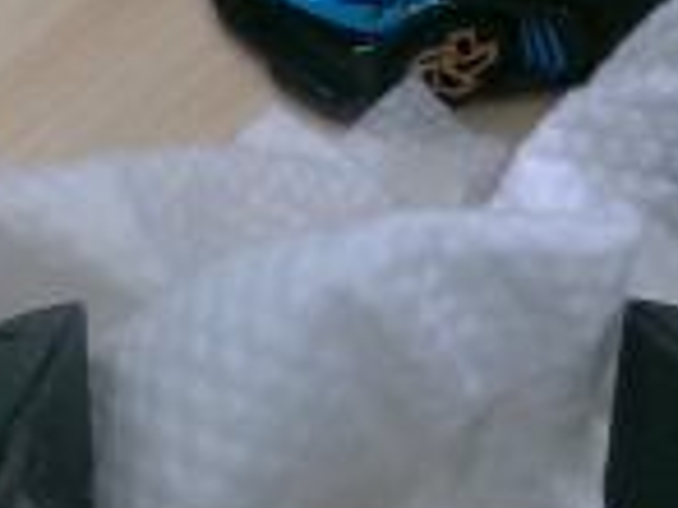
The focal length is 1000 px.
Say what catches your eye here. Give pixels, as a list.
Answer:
- crumpled white wipe (362,454)

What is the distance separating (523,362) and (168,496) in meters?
0.035

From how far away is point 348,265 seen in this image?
3.40 inches

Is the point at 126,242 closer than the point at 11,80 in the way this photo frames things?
Yes

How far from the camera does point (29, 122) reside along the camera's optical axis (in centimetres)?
16.6

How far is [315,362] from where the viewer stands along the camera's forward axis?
8.4 centimetres

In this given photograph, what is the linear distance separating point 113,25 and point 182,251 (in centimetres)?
9.5

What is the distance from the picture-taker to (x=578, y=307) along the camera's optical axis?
95mm

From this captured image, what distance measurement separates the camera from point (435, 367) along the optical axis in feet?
0.293

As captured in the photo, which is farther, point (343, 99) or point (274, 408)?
point (343, 99)

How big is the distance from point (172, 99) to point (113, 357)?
0.094 metres

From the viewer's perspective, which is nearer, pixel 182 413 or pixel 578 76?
pixel 182 413

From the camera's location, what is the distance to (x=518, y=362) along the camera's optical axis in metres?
0.093

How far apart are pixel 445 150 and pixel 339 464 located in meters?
0.094

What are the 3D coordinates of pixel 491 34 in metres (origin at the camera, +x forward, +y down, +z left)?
(0.172, -0.036, -0.025)

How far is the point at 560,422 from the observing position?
97 mm

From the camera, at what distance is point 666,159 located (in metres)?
0.108

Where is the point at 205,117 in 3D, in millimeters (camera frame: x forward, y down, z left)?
(174, -23, 24)
